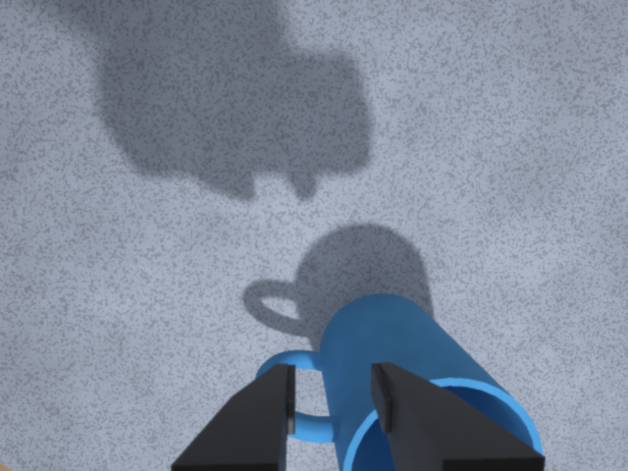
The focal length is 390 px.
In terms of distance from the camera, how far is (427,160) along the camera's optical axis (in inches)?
9.13

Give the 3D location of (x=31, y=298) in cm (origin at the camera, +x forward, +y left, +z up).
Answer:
(22.8, 16.3, -3.7)

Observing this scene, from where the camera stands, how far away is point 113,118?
0.711 ft

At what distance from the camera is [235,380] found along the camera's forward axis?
244mm

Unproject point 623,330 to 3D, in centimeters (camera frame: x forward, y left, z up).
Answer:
(25.7, -20.2, -6.2)

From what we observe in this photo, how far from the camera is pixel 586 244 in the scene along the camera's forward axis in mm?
247

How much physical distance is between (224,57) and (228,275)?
122mm

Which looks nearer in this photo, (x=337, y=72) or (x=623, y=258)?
(x=337, y=72)

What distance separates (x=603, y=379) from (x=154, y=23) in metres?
0.351

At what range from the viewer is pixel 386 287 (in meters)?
0.242

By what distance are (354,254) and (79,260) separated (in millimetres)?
159

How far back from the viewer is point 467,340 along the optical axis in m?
0.251

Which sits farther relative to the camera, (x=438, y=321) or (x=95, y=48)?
(x=438, y=321)

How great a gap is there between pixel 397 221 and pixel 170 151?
0.450ft

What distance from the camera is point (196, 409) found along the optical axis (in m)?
0.245

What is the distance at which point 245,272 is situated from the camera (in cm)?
23.5

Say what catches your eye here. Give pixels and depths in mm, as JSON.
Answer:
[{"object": "mug", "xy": [405, 346], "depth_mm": 168}]
